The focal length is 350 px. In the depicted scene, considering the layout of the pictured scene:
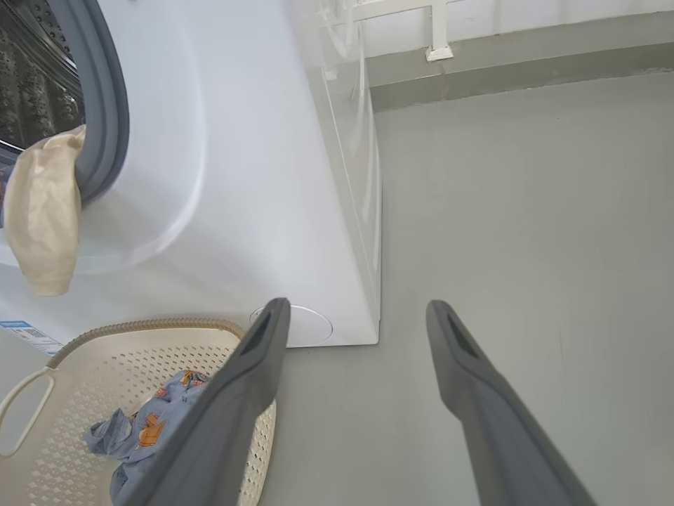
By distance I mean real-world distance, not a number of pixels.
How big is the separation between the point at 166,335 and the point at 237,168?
27.8 cm

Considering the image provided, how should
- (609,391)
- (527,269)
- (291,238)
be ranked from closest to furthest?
(291,238) → (609,391) → (527,269)

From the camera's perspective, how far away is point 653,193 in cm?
54.3

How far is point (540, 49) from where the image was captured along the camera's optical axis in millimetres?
848

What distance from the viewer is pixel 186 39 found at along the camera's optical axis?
0.21 metres

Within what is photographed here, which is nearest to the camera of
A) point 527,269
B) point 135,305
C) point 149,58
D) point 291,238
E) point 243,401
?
point 243,401

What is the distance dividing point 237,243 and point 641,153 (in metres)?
0.74

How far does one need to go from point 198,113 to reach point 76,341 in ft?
1.20

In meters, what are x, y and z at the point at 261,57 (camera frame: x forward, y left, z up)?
(0.206, 0.045, 0.116)

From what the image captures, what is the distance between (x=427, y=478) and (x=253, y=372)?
14.80 inches

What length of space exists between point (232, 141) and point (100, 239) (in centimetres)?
22.4

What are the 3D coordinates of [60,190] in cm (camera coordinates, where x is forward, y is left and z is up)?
(29.6, 23.6, 5.4)

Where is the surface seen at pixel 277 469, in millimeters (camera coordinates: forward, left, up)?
(404, 69, -253)

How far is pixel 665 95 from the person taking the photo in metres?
0.72

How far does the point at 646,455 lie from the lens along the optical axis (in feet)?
1.07

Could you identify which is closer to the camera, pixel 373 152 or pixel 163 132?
pixel 163 132

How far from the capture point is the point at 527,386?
1.303 feet

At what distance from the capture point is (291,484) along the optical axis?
39.0 centimetres

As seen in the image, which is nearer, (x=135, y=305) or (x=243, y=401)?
(x=243, y=401)

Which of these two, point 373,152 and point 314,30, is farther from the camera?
point 373,152

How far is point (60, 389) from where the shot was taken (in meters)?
0.42

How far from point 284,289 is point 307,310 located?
0.04 meters

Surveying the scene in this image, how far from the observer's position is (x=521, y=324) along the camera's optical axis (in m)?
0.45
